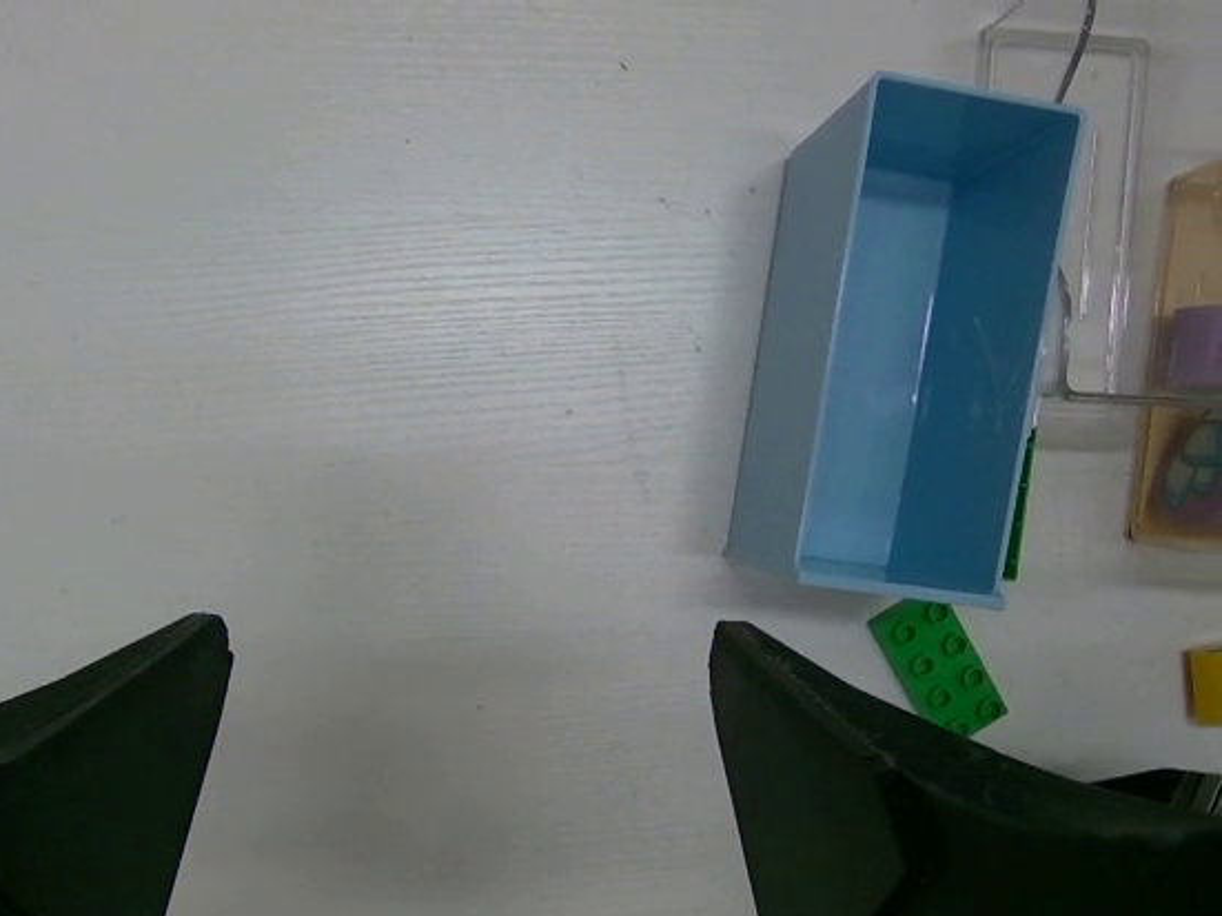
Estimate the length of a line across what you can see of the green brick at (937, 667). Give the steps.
Physical size ≈ 3.3 cm
Edges: (904, 686), (974, 647)
Size in the image = √((974 − 904)² + (686 − 647)²) = 80 px
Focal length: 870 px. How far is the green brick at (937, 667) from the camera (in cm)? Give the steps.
Depth = focal length × physical size ÷ size in the image = 870 × 3.3 ÷ 80 = 35.9 cm
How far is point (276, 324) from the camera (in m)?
0.34
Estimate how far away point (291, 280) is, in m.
0.34
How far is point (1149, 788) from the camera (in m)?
0.34
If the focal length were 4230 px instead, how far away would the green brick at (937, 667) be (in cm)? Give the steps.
Depth = focal length × physical size ÷ size in the image = 4230 × 3.3 ÷ 80 = 174.5 cm
